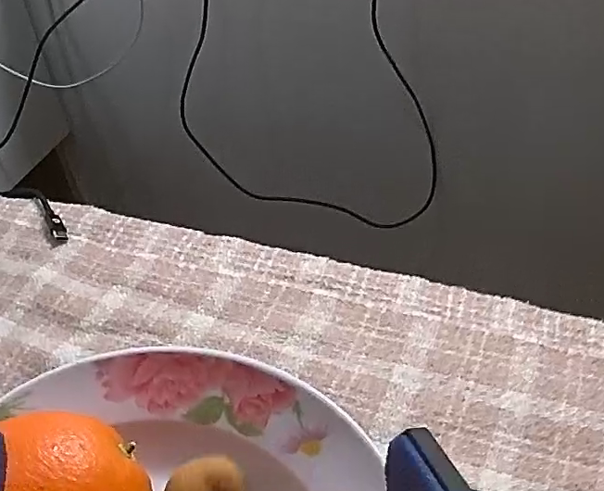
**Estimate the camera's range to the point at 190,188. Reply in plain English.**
It's roughly 652 millimetres from the lens.

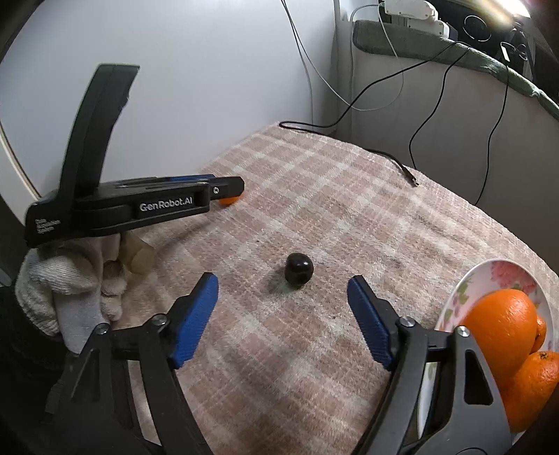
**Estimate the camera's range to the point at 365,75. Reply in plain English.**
It's roughly 388 millimetres from the lens.

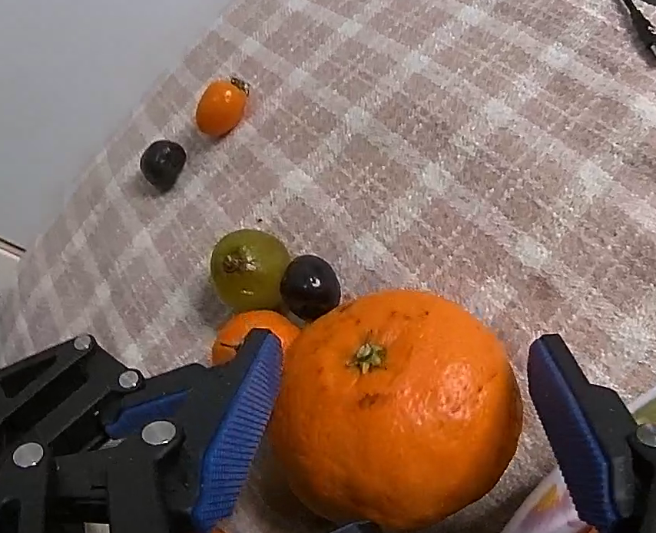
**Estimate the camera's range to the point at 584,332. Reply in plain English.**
It's roughly 139 millimetres from the lens.

